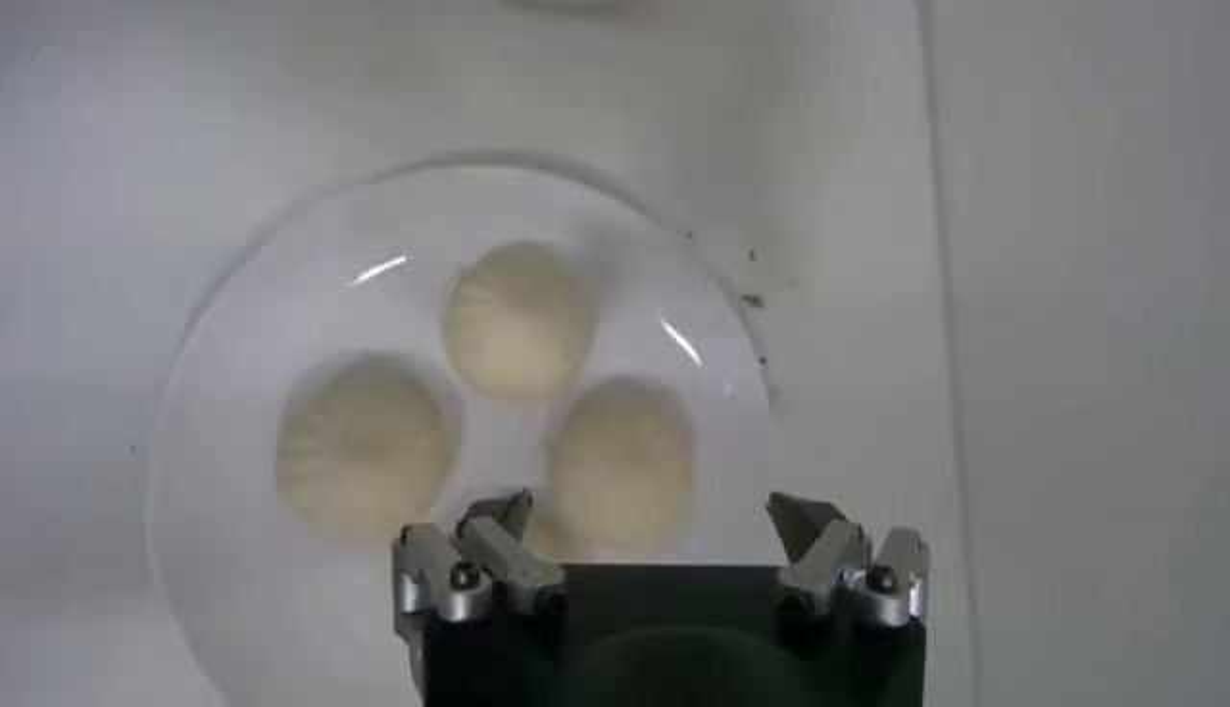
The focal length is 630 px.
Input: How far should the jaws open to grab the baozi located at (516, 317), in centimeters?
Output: 8.0cm
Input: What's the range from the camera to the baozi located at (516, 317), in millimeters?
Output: 335mm
